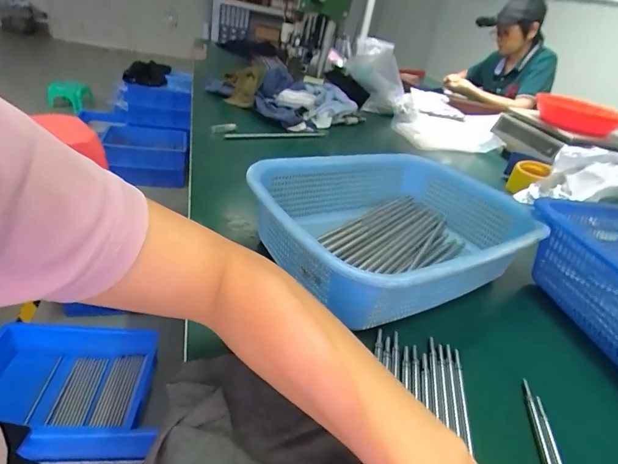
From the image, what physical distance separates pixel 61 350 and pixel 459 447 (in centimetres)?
111.4

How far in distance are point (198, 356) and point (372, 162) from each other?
373 mm

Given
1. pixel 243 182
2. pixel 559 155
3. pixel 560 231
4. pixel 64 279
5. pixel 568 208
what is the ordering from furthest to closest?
pixel 559 155 → pixel 243 182 → pixel 568 208 → pixel 560 231 → pixel 64 279

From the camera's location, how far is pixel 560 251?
0.460m

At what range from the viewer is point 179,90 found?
63.37 inches

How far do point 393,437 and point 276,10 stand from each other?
216.1 centimetres

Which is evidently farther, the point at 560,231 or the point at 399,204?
the point at 399,204

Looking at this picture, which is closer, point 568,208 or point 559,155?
point 568,208

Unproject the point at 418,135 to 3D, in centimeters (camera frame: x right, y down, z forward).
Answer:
(26.3, -23.1, 92.5)

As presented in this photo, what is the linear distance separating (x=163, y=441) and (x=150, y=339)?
0.951 meters

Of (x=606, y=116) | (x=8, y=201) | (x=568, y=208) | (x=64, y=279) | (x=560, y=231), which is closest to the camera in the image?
(x=8, y=201)

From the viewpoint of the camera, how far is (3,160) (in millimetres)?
162

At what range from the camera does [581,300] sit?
0.447m

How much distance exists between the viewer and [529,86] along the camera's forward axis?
5.314 ft

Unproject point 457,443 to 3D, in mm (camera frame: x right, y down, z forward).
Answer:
(79, 113, 205)

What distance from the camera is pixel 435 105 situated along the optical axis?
3.604 ft

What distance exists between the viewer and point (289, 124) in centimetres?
80.9

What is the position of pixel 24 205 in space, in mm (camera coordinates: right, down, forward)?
(-126, -12, 170)

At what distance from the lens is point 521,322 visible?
49.0cm

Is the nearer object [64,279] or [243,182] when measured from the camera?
[64,279]

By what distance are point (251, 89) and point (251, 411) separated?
717 millimetres

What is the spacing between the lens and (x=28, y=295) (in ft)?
0.649

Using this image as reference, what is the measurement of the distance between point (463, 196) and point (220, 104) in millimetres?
606
